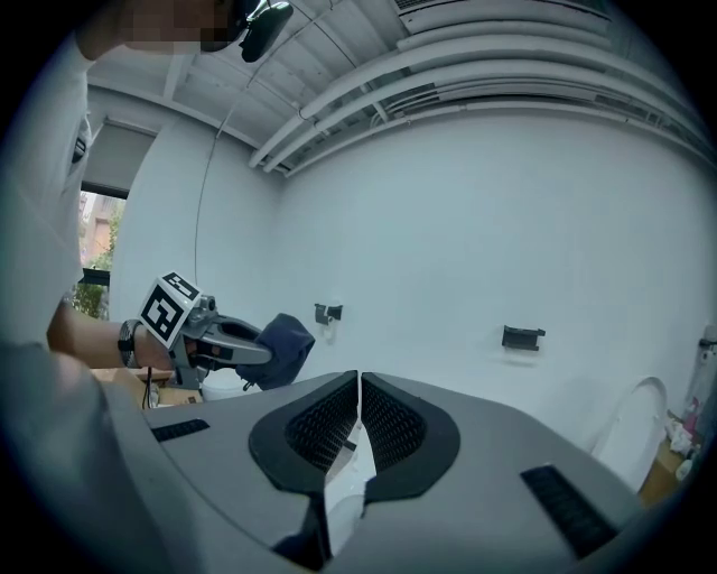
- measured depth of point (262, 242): 167.8 cm
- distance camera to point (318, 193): 142.0 cm
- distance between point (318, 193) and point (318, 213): 23.1 cm
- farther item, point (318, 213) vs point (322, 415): Point (318, 213)
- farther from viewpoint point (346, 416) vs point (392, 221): Point (392, 221)
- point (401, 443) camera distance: 6.5 cm
